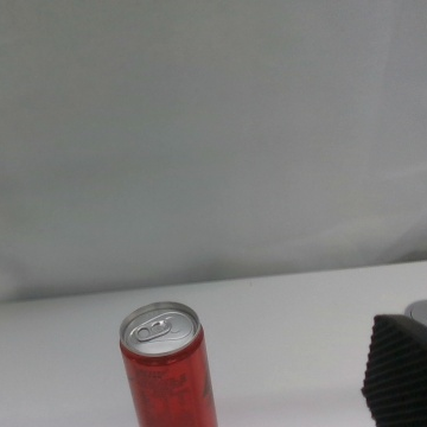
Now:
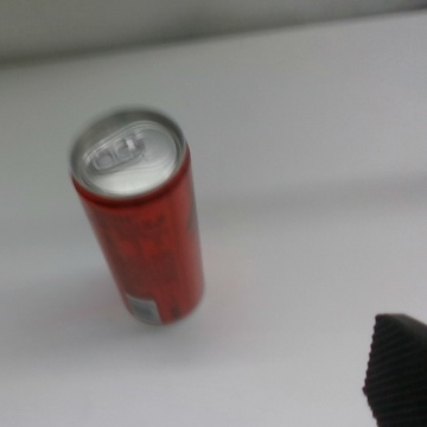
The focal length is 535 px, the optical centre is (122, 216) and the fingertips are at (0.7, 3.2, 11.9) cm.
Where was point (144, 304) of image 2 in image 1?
out of view
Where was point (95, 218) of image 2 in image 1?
[134, 376]
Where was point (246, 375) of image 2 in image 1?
out of view
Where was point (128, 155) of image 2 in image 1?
[160, 330]
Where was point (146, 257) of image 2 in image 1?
[172, 415]
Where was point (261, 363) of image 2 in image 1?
out of view
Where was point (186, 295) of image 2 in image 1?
out of view
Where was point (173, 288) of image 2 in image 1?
out of view
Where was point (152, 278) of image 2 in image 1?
out of view
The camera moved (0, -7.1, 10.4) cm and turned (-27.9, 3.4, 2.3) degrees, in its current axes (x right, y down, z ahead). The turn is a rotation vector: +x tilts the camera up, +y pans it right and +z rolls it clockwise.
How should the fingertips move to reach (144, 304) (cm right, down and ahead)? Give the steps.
Same point in image 1: out of view, so can't triangulate
Depth by eye ≈ 30.7 cm
Right of the camera = (x - centre x) · depth / focal length = (144 - 122) · 30.7 / 535 = 1.3 cm
Down from the camera = (y - centre y) · depth / focal length = (304 - 216) · 30.7 / 535 = 5.0 cm
From the fingertips = (right, down, depth) - fingertips = (1.3, 5.0, 30.7) - (0.7, 3.2, 11.9) = (0.6, 1.8, 18.8) cm
Between the fingers? no
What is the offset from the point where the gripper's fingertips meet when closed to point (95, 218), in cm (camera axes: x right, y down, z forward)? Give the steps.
Same point in image 1: (134, 376)
Lens distortion: small
With the camera's turn undone = (134, 376) rotated by (27.9, -3.4, -2.3) degrees = (103, 110)
Parallax in y = 110 - 218 = -108 px
Pixels from centre = 110 - 216 = -106 px
Depth = (focal length · move down - pixels from centre · move ahead) / parallax = (535 · (-7.1) - (-106) · 10.4) / (-108) = (-3798.5 - (-1102.4)) / (-108) = -2696.1 / (-108) = 25.0 cm
Right of the camera = (x - centre x) · depth / focal length = (95 - 122) · 25.0 / 535 = -1.3 cm
Down from the camera = (y - centre y) · depth / focal length = (218 - 216) · 25.0 / 535 = 0.1 cm
From the fingertips = (right, down, depth) - fingertips = (-1.3, 0.1, 25.0) - (0.7, 3.2, 11.9) = (-2.0, -3.1, 13.1) cm
Between the fingers? no
